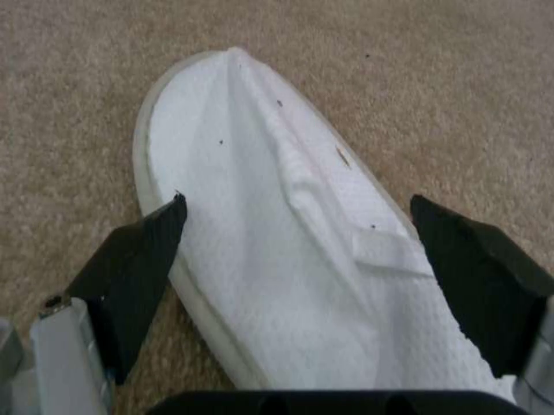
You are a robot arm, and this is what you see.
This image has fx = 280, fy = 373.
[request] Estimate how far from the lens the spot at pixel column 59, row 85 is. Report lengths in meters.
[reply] 0.179
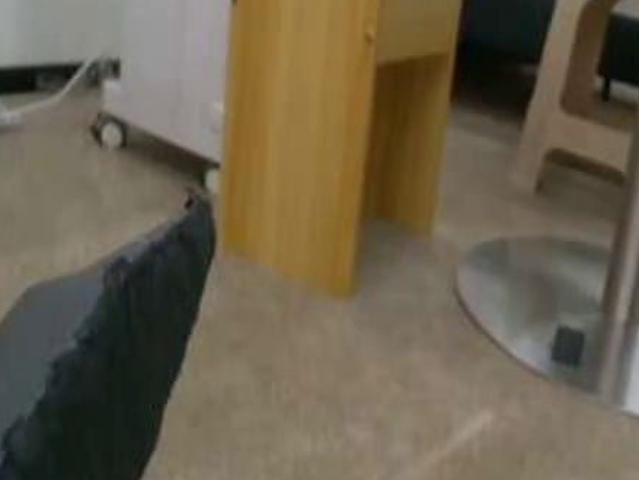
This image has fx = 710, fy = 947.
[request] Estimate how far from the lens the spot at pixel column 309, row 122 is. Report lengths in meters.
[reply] 1.028
